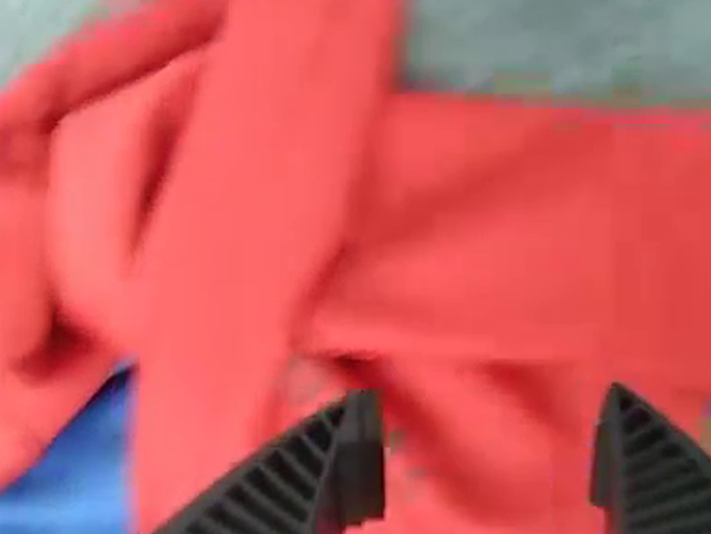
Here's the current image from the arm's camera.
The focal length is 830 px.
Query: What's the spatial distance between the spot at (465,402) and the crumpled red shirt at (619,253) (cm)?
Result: 6.0
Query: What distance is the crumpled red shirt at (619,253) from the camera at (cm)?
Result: 22.6
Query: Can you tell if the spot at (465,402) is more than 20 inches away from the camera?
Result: No.
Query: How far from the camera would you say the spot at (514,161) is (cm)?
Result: 23.1
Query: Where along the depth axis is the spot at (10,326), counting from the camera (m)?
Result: 0.244
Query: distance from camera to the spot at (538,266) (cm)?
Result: 22.9
